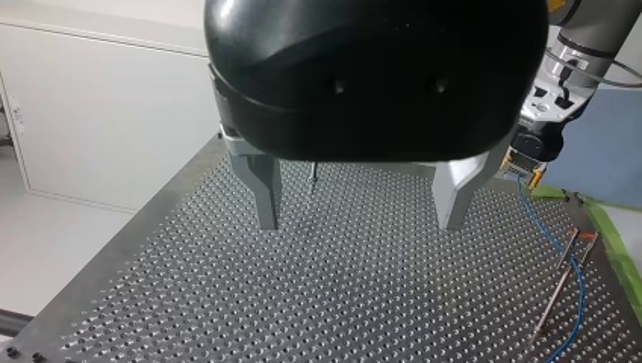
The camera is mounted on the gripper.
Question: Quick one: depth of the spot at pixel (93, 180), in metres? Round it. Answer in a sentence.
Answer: The spot at pixel (93, 180) has a depth from the camera of 1.86 m.

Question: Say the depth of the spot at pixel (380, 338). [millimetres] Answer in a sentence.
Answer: The camera is separated from the spot at pixel (380, 338) by 591 mm.

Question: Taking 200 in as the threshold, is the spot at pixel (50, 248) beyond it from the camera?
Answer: No

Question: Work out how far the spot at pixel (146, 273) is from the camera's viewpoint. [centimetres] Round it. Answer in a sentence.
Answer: Along the camera's viewing axis, the spot at pixel (146, 273) is 64 cm out.

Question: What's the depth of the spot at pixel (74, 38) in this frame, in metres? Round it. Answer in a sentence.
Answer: The spot at pixel (74, 38) has a depth from the camera of 1.55 m.

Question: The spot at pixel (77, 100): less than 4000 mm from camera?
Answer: Yes

